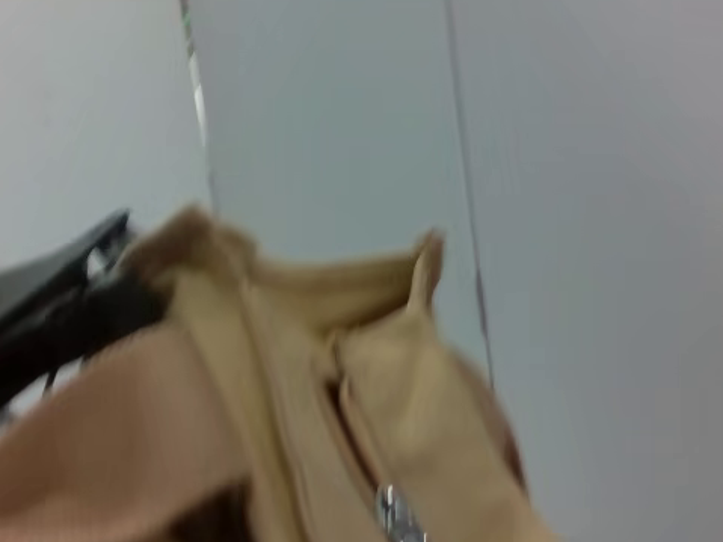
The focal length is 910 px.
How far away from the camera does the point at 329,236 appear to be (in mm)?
875

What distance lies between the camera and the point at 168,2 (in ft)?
3.225

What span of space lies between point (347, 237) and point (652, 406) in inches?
13.06

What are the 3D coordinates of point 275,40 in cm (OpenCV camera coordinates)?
(-8.3, -22.3, 88.0)

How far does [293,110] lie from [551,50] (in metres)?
0.312

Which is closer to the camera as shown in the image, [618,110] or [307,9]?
[618,110]

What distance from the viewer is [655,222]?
60.5cm

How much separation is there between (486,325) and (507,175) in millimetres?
124

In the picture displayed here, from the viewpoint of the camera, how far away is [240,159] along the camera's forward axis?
96.4 cm

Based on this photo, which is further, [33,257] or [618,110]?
[33,257]

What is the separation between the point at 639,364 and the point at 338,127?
0.351 meters

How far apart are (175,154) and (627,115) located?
0.540 meters

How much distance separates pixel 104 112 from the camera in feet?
3.085

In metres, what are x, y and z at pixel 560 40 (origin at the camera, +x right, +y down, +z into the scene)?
(0.136, -0.158, 0.632)

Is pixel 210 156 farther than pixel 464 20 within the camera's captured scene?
Yes

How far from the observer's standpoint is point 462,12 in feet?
2.277

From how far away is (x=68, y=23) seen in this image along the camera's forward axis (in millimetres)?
915

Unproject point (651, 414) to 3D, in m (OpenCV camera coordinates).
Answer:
(0.199, 0.099, 0.635)

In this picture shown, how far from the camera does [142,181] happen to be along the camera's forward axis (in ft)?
3.177

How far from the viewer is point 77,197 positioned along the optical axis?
925 millimetres

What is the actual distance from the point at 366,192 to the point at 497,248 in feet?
0.525
